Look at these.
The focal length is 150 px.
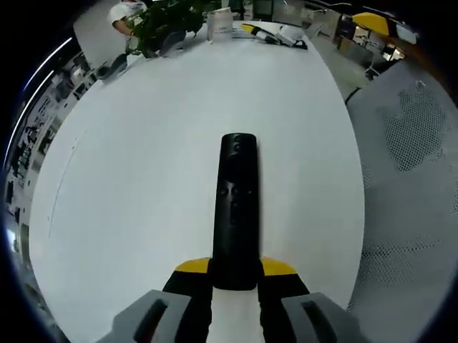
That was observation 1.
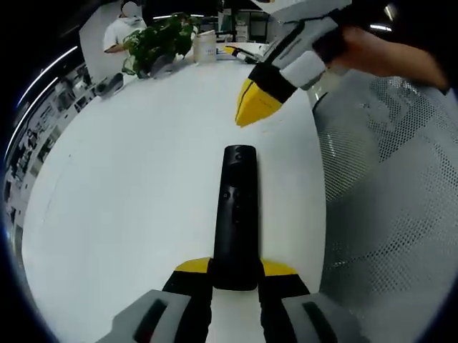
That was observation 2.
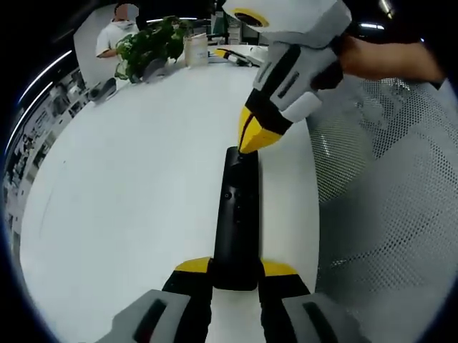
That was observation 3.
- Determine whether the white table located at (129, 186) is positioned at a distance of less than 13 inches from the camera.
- Yes
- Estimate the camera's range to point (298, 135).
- 8.1 inches
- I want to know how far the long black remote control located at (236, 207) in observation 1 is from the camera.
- 4.7 inches
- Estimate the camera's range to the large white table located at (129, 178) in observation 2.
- 6.6 inches
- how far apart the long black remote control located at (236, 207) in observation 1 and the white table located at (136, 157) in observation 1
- 5.9 inches
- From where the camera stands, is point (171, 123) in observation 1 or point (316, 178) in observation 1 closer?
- Point (316, 178) in observation 1
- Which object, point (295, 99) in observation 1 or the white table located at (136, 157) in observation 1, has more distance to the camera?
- Point (295, 99) in observation 1
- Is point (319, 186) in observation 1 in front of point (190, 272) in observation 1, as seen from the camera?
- No
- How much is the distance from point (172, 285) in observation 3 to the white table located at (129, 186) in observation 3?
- 6.0 inches
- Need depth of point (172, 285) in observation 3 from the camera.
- 2.5 inches
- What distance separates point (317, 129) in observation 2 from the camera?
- 8.7 inches
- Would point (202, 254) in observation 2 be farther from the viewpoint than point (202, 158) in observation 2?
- No
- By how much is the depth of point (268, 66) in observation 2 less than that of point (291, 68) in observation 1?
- 5.8 inches
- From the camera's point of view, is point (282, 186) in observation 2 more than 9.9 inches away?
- No
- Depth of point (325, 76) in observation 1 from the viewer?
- 9.3 inches
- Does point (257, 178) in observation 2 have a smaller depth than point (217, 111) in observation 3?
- Yes
